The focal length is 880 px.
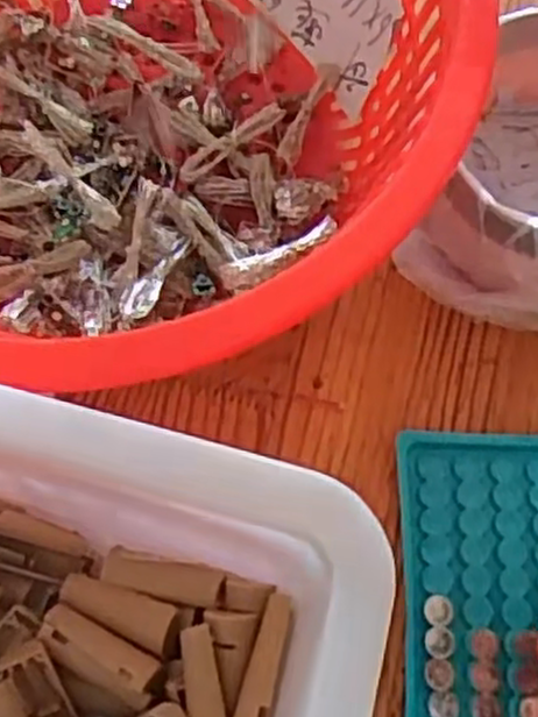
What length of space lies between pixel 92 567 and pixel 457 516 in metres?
0.155

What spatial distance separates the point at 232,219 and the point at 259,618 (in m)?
0.181

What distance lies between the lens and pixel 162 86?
1.444ft

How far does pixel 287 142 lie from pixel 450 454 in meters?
0.169

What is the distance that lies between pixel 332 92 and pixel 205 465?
246mm

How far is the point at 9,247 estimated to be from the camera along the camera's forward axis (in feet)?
1.372

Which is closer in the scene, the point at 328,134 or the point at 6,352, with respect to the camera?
the point at 6,352

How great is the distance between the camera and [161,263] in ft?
1.311

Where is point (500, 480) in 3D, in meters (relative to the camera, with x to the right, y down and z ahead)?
(0.100, 0.051, 0.395)

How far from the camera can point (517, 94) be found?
428 millimetres

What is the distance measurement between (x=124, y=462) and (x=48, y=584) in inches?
4.54

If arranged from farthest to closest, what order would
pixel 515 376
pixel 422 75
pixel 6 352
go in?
pixel 515 376
pixel 422 75
pixel 6 352

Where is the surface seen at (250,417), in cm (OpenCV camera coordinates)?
(-0.9, 2.5, 41.3)

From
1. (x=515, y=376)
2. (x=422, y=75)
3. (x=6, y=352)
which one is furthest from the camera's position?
(x=515, y=376)

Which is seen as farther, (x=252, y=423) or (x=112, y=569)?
(x=252, y=423)

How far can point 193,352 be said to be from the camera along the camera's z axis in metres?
0.305

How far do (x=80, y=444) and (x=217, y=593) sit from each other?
10.2 centimetres

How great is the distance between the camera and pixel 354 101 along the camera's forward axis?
0.435 metres

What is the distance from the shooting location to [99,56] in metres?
0.434

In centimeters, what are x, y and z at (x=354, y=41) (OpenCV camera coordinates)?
(4.3, -16.1, 42.8)

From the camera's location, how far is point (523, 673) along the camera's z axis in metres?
0.374

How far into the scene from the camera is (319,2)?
1.451 feet

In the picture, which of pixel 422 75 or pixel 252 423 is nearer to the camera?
pixel 422 75
